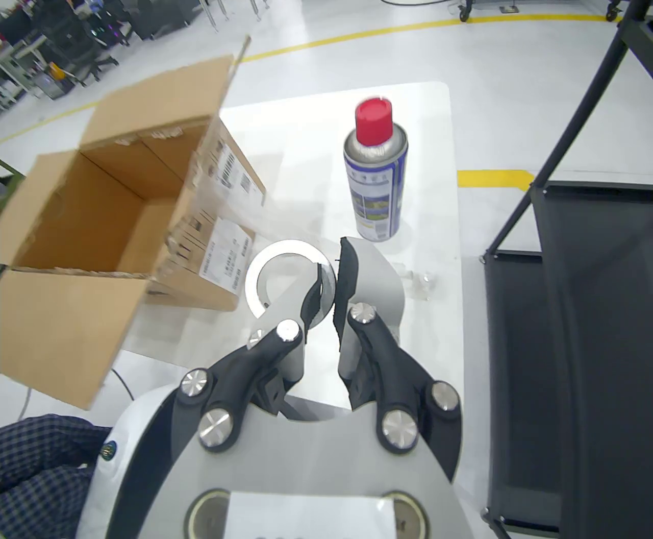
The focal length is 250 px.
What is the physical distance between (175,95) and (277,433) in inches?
17.97

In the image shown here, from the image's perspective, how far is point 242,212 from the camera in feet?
1.262

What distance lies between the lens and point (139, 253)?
0.472m

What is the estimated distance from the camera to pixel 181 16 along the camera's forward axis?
286.3 cm

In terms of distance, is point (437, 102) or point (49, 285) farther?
point (437, 102)

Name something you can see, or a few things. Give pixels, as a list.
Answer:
- tape roll [278, 265]

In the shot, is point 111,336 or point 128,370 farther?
point 128,370

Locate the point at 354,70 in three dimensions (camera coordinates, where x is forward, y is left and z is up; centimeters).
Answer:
(156.9, -24.7, 126.5)

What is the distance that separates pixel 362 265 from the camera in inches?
4.18

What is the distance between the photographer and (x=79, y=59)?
297.2cm

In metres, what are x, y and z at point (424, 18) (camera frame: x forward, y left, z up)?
(1.628, -0.788, 1.759)

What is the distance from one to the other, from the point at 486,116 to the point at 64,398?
5.340 feet

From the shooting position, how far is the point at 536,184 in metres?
0.511

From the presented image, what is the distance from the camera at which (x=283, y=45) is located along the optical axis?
6.434 ft

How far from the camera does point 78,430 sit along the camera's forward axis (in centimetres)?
62.0

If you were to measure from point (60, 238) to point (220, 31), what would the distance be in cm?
326.1

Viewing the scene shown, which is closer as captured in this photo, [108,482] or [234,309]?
[234,309]

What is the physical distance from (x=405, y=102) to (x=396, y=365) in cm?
53.7
